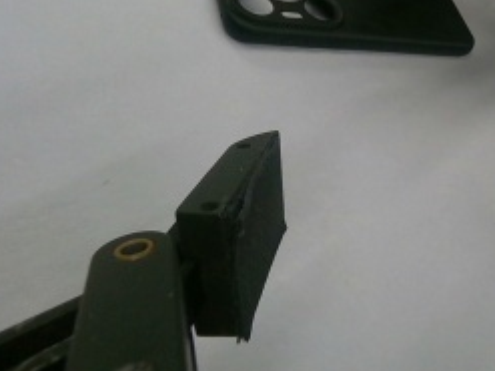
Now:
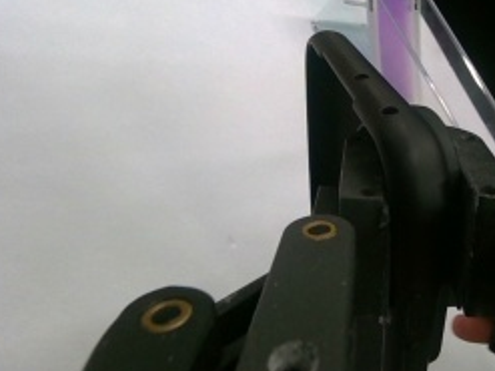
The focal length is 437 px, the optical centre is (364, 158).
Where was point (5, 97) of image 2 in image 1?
out of view
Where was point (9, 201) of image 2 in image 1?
out of view
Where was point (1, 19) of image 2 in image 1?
out of view
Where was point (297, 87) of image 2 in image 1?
out of view
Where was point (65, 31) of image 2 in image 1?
out of view
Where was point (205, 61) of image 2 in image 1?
out of view
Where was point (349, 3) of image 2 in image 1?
out of view
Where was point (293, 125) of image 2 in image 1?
out of view
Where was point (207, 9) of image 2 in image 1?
out of view
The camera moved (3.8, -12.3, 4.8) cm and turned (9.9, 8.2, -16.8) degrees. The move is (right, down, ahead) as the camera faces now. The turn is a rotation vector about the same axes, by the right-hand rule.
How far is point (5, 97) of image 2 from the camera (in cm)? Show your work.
Match in image 1: out of view, so can't triangulate
Depth by eye ≈ 19.9 cm
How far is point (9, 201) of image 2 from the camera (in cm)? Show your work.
Match in image 1: out of view, so can't triangulate
Depth by eye ≈ 18.1 cm
